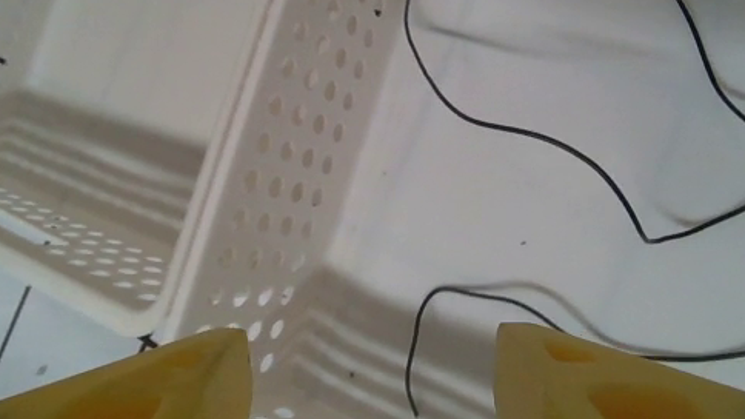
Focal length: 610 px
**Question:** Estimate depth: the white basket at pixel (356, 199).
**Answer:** 11.0 in

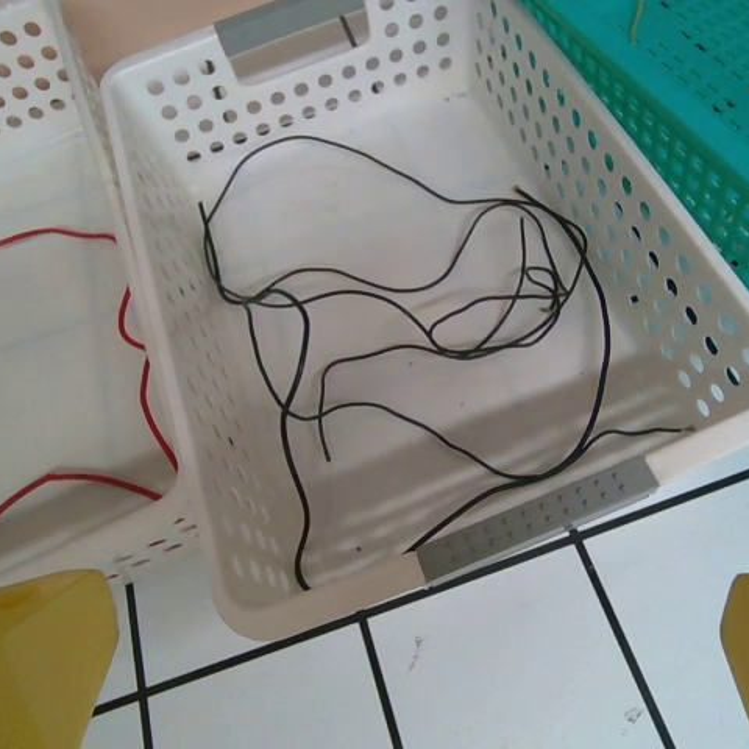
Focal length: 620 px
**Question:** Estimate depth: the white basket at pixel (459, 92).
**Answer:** 15.1 in

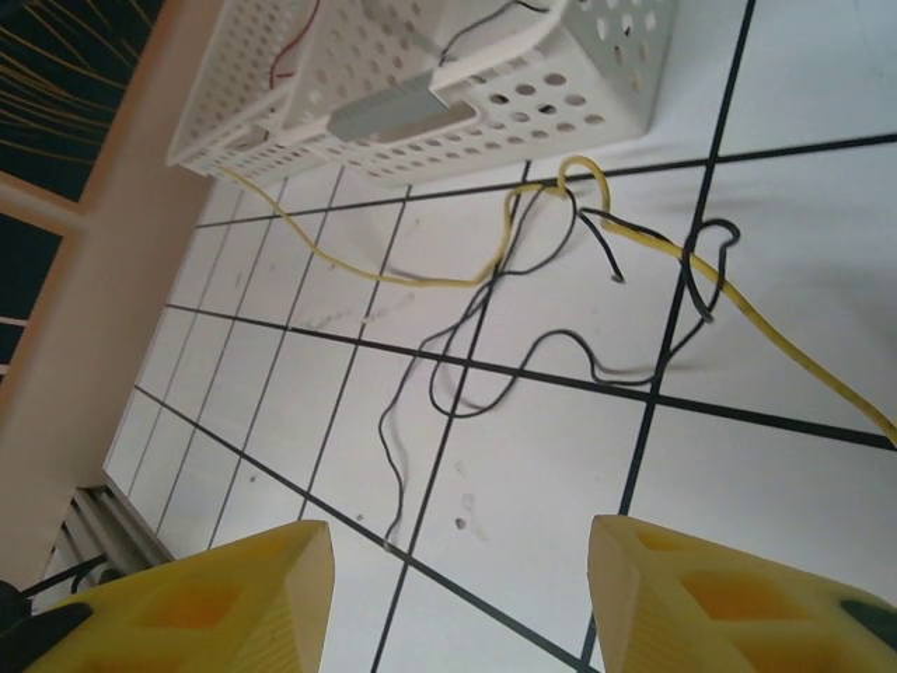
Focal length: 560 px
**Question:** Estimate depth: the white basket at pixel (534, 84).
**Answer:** 8.8 in

